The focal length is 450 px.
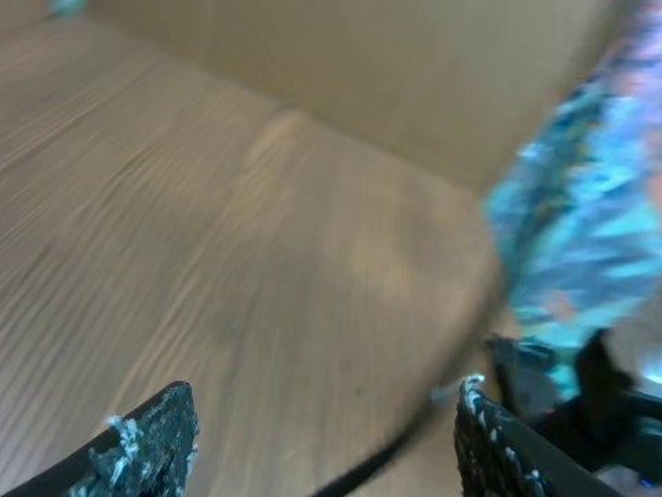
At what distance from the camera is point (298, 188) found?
0.64 meters

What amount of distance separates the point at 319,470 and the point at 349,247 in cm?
29.3

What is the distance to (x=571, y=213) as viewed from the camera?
91.7 centimetres

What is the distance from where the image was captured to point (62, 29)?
0.70 meters

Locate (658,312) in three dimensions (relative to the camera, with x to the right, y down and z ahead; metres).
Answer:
(0.232, 0.045, 0.314)

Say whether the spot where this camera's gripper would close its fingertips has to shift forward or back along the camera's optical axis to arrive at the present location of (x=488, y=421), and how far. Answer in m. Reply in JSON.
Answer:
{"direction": "back", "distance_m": 0.018}

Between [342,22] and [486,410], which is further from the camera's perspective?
[342,22]

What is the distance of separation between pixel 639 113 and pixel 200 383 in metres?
0.84

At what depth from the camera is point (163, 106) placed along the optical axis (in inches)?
25.77

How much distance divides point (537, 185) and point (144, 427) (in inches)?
37.00

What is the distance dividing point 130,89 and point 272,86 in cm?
25.6

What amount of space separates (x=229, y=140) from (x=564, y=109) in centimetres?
58.4

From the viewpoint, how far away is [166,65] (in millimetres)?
753

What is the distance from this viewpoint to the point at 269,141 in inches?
27.80

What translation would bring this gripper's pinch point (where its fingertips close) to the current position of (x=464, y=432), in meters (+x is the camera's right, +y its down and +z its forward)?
(0.028, 0.004, -0.004)

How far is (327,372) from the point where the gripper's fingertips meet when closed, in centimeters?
34.6

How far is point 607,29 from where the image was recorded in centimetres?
70.4

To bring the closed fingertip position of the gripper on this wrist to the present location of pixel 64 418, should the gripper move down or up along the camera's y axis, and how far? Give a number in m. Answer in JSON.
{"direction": "down", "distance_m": 0.085}

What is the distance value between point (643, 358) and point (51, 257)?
48.5cm

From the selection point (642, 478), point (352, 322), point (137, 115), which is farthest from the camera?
point (137, 115)

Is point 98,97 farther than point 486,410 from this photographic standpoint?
Yes

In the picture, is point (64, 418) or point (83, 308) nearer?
point (64, 418)

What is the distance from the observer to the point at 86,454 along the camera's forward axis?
63mm

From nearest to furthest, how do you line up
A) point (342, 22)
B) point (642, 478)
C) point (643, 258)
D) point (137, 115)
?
point (642, 478) → point (137, 115) → point (342, 22) → point (643, 258)

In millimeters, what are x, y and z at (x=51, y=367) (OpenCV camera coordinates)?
(-208, 89, 331)

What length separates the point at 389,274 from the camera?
58.3cm

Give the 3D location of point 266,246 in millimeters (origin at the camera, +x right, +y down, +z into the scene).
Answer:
(-75, -2, 525)
